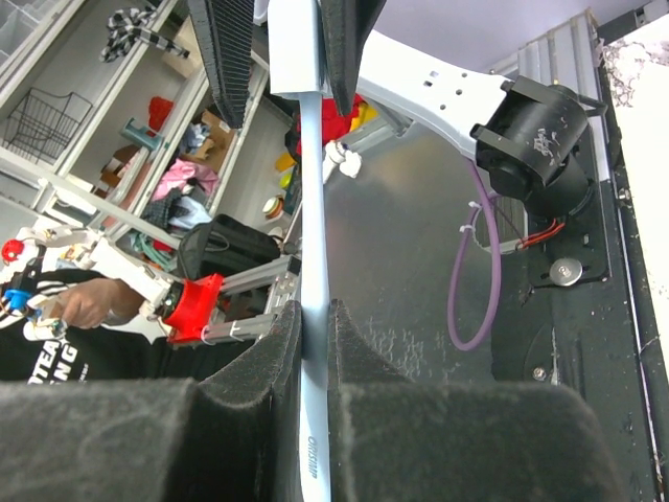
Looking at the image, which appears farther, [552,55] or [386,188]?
[386,188]

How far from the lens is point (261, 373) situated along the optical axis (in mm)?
80

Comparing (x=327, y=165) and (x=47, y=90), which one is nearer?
(x=327, y=165)

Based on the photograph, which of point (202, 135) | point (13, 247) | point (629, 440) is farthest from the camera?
point (202, 135)

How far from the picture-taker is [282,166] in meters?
2.779

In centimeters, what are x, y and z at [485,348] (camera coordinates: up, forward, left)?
(-9.8, 42.3, -15.3)

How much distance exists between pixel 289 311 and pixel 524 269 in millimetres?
370

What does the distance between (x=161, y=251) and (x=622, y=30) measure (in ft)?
6.168

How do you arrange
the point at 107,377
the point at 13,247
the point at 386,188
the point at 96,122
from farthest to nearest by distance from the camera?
the point at 96,122
the point at 107,377
the point at 13,247
the point at 386,188

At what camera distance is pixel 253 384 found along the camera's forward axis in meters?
0.074

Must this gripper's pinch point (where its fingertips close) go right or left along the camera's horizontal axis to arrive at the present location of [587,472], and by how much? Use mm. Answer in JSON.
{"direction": "right", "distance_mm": 24}

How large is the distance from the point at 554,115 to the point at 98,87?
2221 mm

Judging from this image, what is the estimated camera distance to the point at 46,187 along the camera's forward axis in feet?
5.861

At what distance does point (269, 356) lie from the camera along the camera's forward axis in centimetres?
9.1

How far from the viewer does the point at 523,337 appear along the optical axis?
398 mm

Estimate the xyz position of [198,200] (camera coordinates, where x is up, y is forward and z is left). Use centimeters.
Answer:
(26.1, 198.6, 67.8)

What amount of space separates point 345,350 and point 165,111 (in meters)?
2.502

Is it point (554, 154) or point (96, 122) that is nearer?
point (554, 154)

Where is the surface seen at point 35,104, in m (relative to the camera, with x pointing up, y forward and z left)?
(0.654, 1.767, 1.322)

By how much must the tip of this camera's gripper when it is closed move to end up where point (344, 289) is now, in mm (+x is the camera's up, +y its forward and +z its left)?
(-36, 495, -16)

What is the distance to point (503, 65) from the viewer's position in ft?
2.013

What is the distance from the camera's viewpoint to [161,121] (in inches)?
87.64

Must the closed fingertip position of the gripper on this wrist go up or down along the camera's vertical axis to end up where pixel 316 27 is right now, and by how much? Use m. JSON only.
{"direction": "up", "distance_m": 0.077}

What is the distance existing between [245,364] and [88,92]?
7.622 ft

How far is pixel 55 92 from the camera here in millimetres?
1847

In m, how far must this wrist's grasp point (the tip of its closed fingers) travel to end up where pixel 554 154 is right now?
0.283

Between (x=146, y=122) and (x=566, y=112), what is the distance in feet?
7.534
